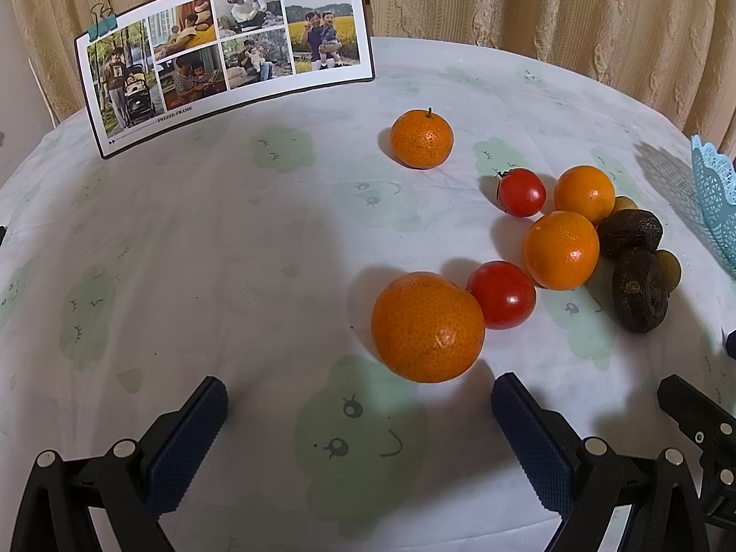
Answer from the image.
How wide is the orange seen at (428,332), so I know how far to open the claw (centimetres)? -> 3.7 cm
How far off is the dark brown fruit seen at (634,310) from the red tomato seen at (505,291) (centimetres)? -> 7.4 cm
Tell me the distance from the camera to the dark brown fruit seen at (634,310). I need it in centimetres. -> 11.1 cm
